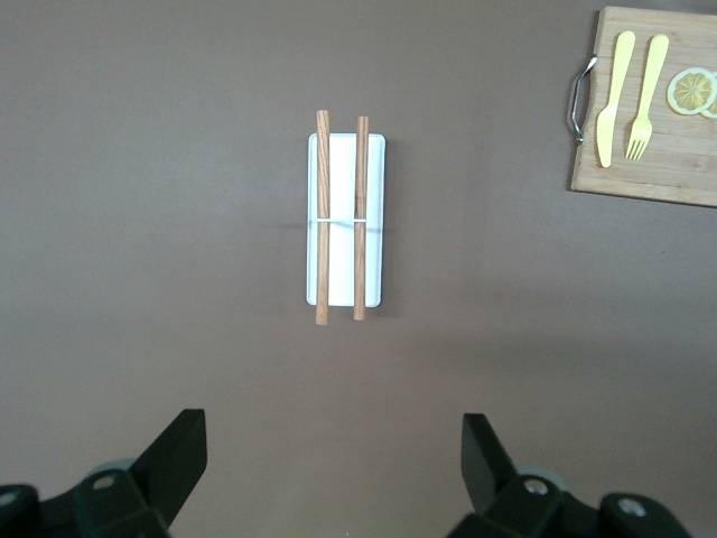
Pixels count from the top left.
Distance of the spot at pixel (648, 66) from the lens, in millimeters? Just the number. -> 567
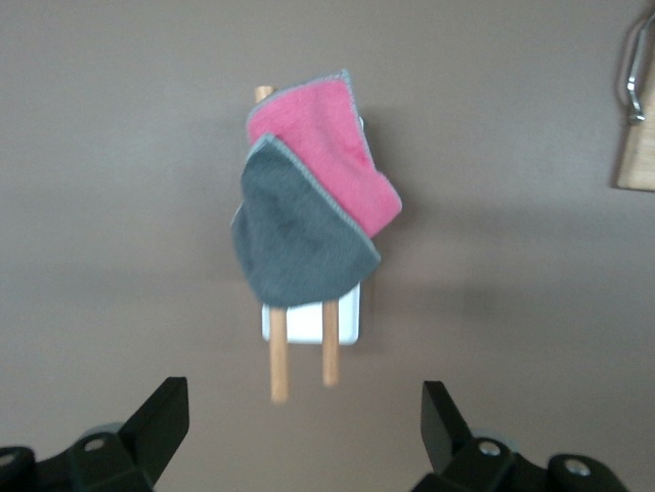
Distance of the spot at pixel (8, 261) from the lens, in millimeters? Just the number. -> 448
